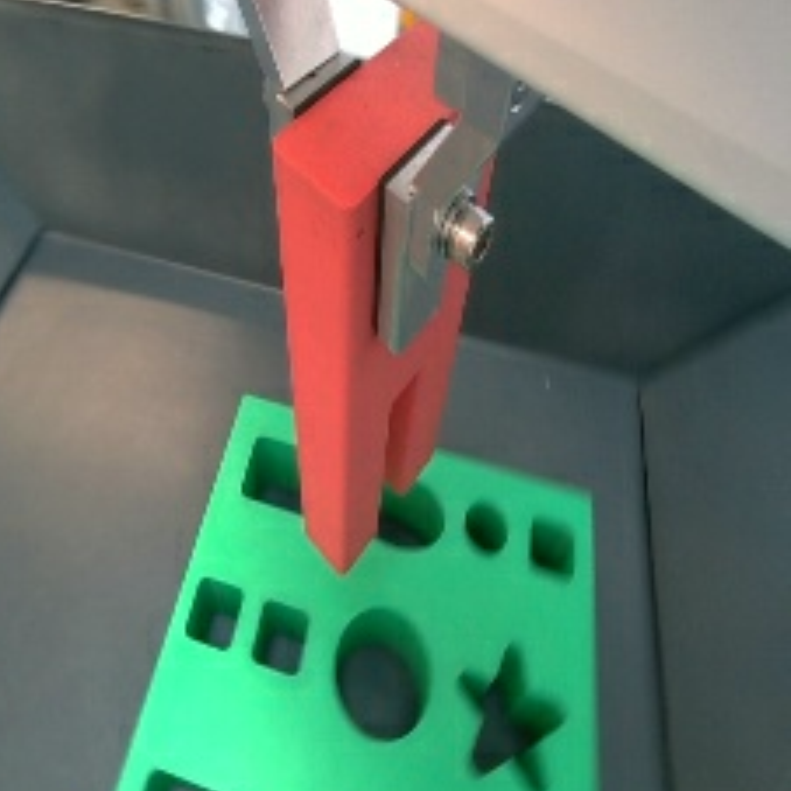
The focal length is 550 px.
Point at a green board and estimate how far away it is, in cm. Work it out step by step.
Pixel: (442, 684)
Endpoints: (173, 617), (593, 617)
Span in pixels = 593 - 173 = 420 px
Real span: about 23.5 cm
Distance from the camera = focal length * real span / span in pixels = 550 * 23.5 / 420 = 30.8 cm
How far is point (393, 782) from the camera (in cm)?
26.8
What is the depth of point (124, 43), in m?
0.390
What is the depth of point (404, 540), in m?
0.373
